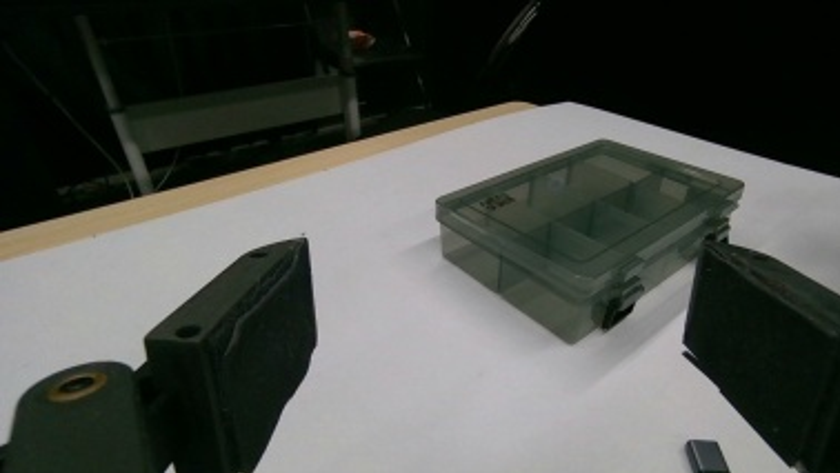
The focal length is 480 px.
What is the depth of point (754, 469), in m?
0.222
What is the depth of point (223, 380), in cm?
6.7
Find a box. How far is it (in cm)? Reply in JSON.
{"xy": [570, 232], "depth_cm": 31.7}
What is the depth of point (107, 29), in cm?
158.9
